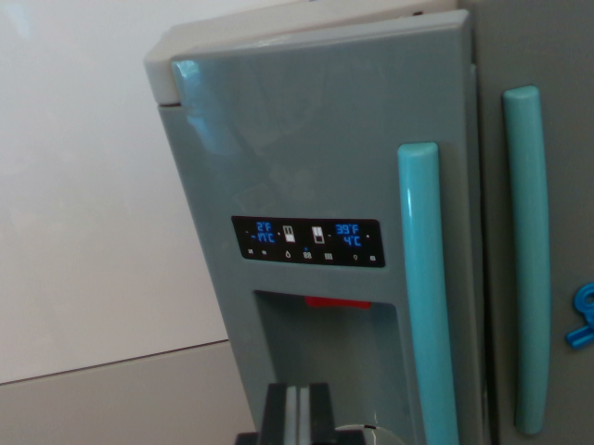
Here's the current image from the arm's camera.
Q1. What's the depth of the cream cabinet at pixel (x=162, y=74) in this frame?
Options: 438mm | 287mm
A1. 287mm

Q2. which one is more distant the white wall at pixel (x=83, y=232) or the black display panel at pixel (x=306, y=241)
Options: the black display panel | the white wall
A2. the white wall

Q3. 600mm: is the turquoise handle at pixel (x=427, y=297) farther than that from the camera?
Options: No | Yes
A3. No

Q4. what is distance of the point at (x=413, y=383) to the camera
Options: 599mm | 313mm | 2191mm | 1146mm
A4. 313mm

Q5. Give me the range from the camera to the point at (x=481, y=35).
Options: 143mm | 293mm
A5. 293mm

